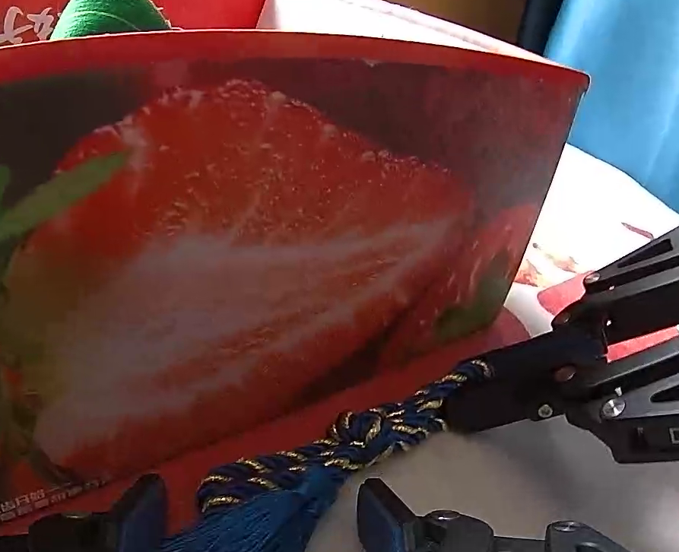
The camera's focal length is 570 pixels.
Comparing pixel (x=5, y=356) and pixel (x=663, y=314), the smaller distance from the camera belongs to pixel (x=5, y=356).
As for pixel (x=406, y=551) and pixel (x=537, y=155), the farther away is pixel (x=537, y=155).
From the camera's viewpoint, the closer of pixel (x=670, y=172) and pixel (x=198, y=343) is pixel (x=198, y=343).
